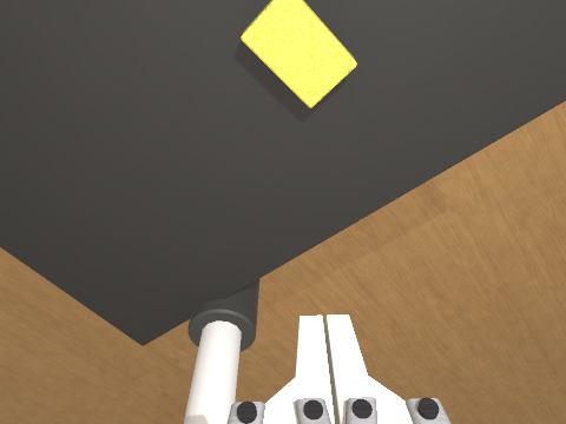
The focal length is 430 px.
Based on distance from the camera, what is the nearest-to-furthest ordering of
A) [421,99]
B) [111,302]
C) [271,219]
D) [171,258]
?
[421,99]
[271,219]
[171,258]
[111,302]

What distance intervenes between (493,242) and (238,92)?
5.015 ft

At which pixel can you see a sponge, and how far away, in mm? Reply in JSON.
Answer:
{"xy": [298, 48], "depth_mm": 355}

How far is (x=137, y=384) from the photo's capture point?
7.082 feet

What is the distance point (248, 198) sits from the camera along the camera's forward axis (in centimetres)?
46.8

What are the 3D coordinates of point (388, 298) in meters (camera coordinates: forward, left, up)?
(1.819, -0.450, -0.369)

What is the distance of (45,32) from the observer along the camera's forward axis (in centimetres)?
37.4

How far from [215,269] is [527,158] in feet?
4.347

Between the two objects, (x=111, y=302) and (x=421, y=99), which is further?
(x=111, y=302)

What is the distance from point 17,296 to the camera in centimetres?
181.7

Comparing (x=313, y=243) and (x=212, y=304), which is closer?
(x=313, y=243)

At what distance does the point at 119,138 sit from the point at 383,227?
131.0 cm

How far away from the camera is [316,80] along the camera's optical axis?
370 mm

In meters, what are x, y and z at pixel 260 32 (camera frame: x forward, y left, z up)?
(0.348, 0.019, 0.147)

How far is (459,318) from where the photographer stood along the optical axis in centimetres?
188.6

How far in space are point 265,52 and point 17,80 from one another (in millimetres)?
237

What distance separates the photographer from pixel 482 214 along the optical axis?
1579mm

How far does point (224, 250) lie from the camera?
0.509 meters
